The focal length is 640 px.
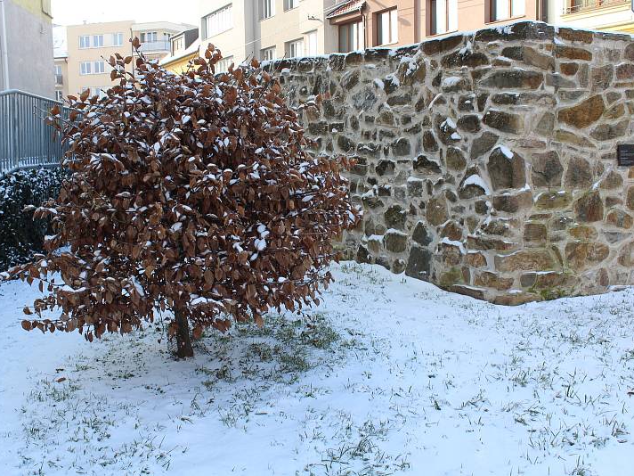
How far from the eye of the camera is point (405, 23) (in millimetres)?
23167

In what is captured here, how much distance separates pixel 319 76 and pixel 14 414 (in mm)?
5553

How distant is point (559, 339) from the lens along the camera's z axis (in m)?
5.26

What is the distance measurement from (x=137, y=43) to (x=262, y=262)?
1794 millimetres

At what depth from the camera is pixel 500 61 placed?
6077 mm

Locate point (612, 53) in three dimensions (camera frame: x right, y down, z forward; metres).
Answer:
(2.98, -1.87, 6.48)

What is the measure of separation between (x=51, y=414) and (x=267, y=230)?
5.96 ft

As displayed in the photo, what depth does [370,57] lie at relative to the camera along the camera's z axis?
293 inches

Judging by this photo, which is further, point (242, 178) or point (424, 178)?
point (424, 178)

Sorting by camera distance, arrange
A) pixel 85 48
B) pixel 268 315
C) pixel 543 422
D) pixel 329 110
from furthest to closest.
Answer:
pixel 85 48 > pixel 329 110 > pixel 268 315 > pixel 543 422

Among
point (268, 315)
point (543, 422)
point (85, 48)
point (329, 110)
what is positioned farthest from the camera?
point (85, 48)

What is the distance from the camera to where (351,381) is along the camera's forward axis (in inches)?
176

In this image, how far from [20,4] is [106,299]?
39.4ft

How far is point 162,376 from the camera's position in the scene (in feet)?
15.2

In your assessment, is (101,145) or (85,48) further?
(85,48)

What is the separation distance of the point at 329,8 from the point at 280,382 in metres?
23.9

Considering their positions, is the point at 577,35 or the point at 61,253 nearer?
the point at 61,253

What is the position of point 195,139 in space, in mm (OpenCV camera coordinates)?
(-807, -653, 4199)

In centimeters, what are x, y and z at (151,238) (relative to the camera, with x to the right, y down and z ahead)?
(-104, 0, 399)

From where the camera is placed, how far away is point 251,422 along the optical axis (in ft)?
12.8

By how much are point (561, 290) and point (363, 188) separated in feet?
8.43

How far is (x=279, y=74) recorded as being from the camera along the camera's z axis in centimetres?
857

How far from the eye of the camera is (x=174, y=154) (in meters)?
4.07
